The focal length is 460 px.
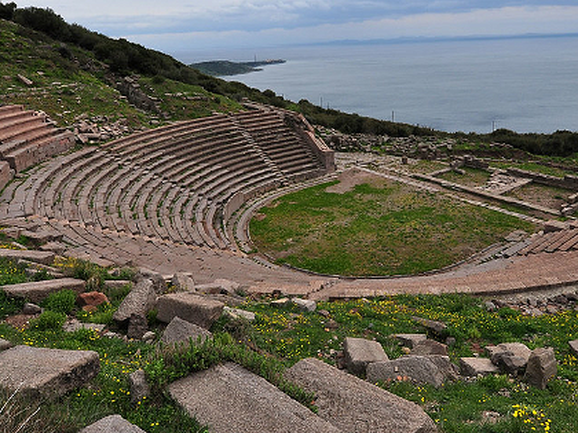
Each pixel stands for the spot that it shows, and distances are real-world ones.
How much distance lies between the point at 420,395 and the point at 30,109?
2478cm

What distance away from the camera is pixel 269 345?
681 cm

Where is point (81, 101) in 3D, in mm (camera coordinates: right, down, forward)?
(-11513, -6502, 27499)

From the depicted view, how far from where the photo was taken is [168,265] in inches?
516

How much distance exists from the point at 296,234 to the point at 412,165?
13.2 metres

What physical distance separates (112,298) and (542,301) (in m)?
9.48

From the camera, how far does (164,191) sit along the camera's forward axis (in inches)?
838

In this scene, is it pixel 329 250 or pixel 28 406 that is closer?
pixel 28 406

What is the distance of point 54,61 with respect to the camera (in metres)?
31.6

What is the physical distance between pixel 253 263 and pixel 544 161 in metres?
23.6

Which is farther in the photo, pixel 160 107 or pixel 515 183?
pixel 160 107

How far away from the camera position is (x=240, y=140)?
28.2 m

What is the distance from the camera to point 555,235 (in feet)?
55.2

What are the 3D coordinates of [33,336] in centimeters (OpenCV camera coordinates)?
(-338, 161, 659)

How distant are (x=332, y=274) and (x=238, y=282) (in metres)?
5.06

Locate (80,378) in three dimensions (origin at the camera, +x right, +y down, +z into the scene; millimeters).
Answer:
(-2204, 1739, 5206)

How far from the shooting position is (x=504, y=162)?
96.1 feet

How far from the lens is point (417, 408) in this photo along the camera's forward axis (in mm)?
4396

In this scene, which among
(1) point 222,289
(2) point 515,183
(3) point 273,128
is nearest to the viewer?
(1) point 222,289

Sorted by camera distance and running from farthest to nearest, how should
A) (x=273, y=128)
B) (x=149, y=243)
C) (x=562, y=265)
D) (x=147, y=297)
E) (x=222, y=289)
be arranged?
(x=273, y=128), (x=149, y=243), (x=562, y=265), (x=222, y=289), (x=147, y=297)

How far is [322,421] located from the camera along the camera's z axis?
4134mm

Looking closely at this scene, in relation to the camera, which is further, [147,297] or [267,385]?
[147,297]

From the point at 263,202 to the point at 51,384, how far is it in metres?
19.0
